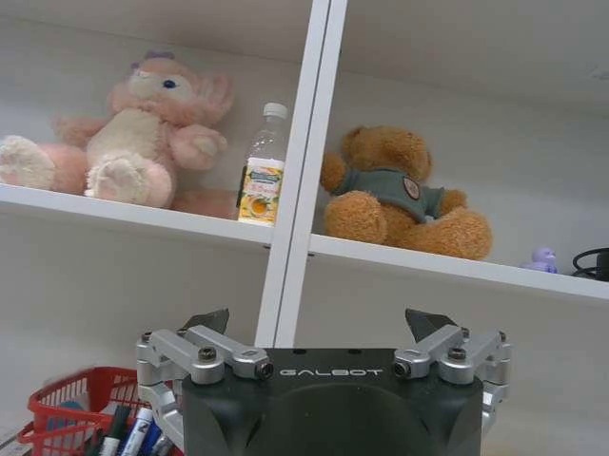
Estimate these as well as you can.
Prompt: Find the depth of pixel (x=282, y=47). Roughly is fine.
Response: 622mm

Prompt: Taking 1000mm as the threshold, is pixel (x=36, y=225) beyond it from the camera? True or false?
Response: false

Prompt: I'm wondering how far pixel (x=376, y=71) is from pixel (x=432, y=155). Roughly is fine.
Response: 175mm

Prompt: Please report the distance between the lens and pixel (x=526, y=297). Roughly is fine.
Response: 627mm

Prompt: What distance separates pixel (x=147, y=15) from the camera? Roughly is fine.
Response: 588mm

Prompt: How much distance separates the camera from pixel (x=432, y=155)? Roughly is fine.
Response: 651mm

